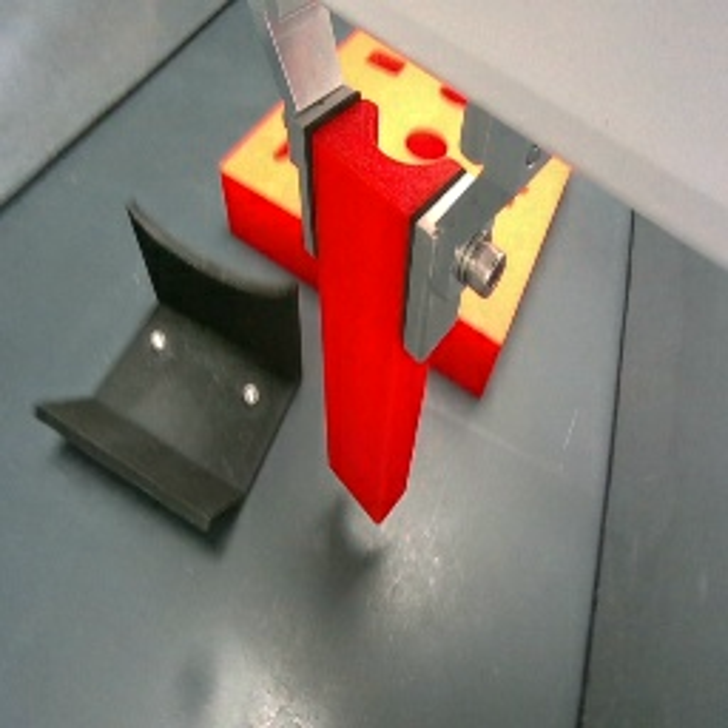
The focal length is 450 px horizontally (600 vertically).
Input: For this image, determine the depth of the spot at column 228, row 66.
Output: Estimated at 491 millimeters.
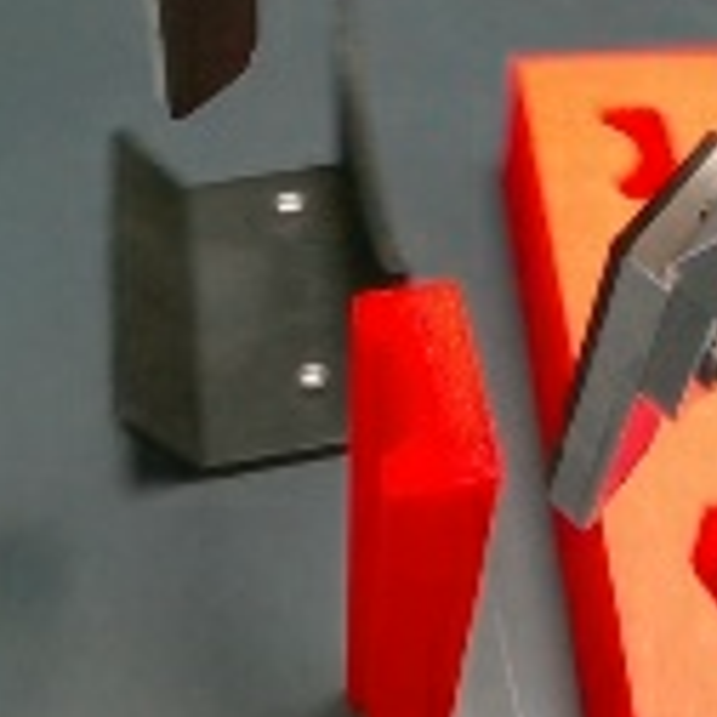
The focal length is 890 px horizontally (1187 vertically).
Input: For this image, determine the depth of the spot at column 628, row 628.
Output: Estimated at 265 millimeters.
